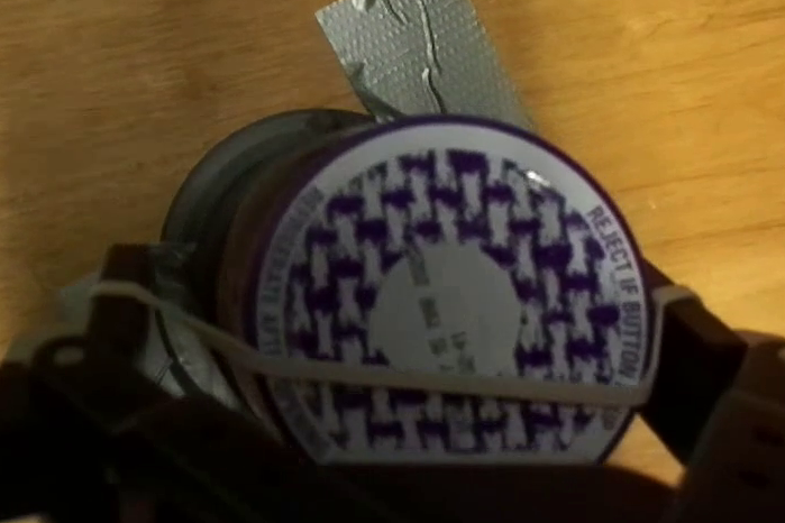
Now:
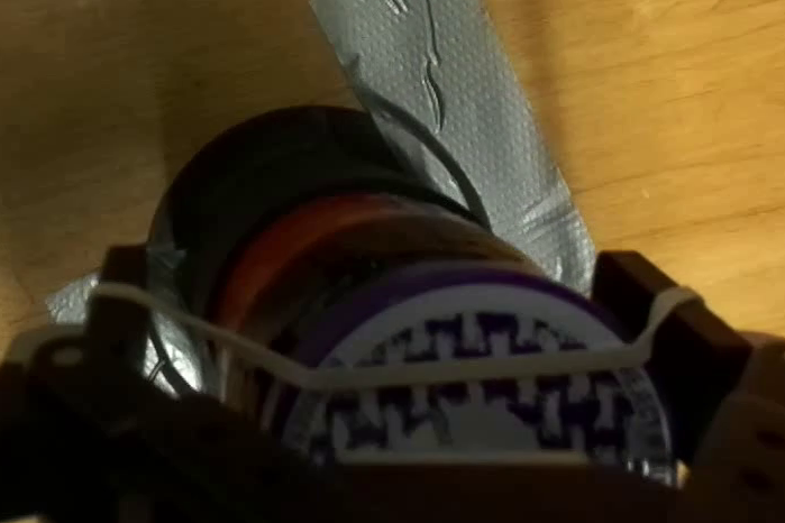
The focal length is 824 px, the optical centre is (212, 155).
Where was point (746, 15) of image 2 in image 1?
[736, 33]
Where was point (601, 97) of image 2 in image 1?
[599, 108]
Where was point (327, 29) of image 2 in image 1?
[332, 39]
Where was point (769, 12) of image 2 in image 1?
[759, 31]
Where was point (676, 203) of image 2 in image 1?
[684, 215]
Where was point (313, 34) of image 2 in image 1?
[319, 43]
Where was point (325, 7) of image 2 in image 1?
[330, 19]
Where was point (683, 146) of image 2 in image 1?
[686, 158]
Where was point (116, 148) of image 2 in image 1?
[132, 146]
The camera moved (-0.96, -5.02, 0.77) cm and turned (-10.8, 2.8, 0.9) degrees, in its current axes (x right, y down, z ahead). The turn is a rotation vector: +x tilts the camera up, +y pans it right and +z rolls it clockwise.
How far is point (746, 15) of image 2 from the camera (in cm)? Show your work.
Match in image 1: (736, 33)
Lens distortion: small
Corrected for the turn = (736, 33) rotated by (10.8, -2.8, -0.9) degrees = (701, -134)
Disparity in y = -134 - 15 = -149 px
Pixels from centre = -134 - 155 = -289 px
Depth = (focal length × move down - pixels from centre × move ahead) / disparity = (824 × (-5.02) - (-289) × 0.77) / (-149) = (-4136.48 - (-222.53)) / (-149) = -3913.95 / (-149) = 26.3 cm
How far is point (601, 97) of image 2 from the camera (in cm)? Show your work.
Match in image 1: (599, 108)
Lens distortion: small
Corrected for the turn = (599, 108) rotated by (10.8, -2.8, -0.9) degrees = (559, -55)
Disparity in y = -55 - 97 = -152 px
Pixels from centre = -55 - 155 = -210 px
Depth = (focal length × move down - pixels from centre × move ahead) / disparity = (824 × (-5.02) - (-210) × 0.77) / (-152) = (-4136.48 - (-161.7)) / (-152) = -3974.78 / (-152) = 26.1 cm
